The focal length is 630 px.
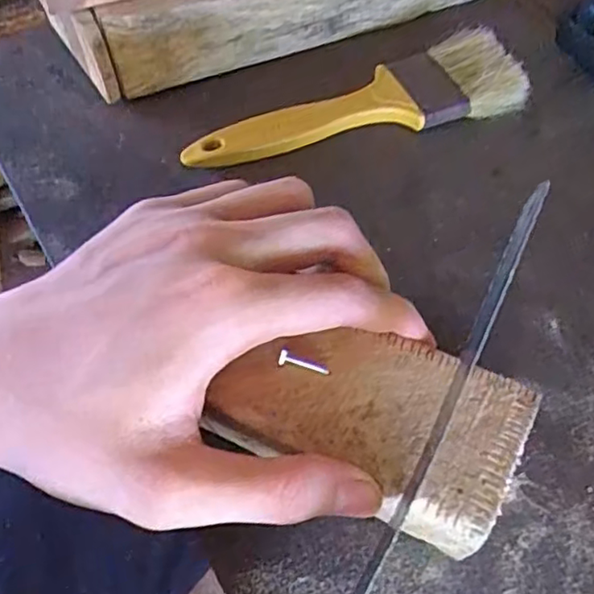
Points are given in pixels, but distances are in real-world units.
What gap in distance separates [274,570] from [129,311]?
0.095m

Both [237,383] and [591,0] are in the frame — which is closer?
[237,383]

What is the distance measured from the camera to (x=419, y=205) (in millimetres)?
290

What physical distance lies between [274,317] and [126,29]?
190 mm

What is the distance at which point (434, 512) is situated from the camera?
18.5 cm

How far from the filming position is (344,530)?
207 millimetres

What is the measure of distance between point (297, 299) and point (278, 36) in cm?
19.9

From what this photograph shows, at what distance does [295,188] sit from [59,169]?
13.3 cm

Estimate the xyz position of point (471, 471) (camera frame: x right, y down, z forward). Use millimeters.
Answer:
(53, 53, 190)

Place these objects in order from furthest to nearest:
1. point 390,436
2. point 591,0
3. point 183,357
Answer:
1. point 591,0
2. point 390,436
3. point 183,357

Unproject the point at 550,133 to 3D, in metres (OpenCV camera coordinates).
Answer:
(0.128, -0.083, 0.317)

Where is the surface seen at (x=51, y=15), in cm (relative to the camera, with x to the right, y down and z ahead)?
(-11.7, -13.4, 29.7)

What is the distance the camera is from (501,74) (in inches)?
12.42

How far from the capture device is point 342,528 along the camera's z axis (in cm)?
20.8

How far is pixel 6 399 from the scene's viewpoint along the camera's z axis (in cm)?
17.7

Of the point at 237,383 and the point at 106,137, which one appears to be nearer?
the point at 237,383

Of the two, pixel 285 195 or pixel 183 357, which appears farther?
pixel 285 195

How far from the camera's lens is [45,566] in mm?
341

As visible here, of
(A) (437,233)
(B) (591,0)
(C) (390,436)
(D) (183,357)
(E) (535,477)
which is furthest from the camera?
(B) (591,0)

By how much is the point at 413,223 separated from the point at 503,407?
4.18 inches

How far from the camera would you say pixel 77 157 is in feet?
0.953

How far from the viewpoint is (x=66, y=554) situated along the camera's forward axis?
345mm

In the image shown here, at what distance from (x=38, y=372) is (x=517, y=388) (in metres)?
0.149
